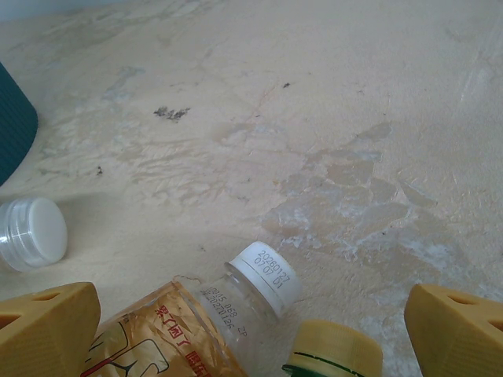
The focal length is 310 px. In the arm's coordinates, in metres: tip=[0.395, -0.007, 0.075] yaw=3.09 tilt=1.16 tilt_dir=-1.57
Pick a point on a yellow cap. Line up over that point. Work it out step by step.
Yellow cap: at (334, 354)
Going straight down, the gripper lands at: (260, 321)
Gap right in the picture: about 0.024 m
Gap up in the picture: about -0.012 m
Picture right, in the arm's axes = (cos(yaw), sin(yaw)) = (cos(3.09), sin(3.09)) = (-0.999, 0.052)
Picture up, in the arm's axes = (-sin(yaw), cos(yaw)) = (-0.052, -0.999)
Move = gap right * picture right + gap up * picture up = 0.024 * (-0.999, 0.052) + (-0.012) * (-0.052, -0.999) = (-0.023, 0.013) m
Goal = tip + move = (0.395, -0.007) + (-0.023, 0.013) = (0.372, 0.006) m
Length of the move = sqrt((-0.023)^2 + 0.013^2) = 0.026 m
Lined up to begin with (within 0.02 m)? 0.026 >= 0.02, so no
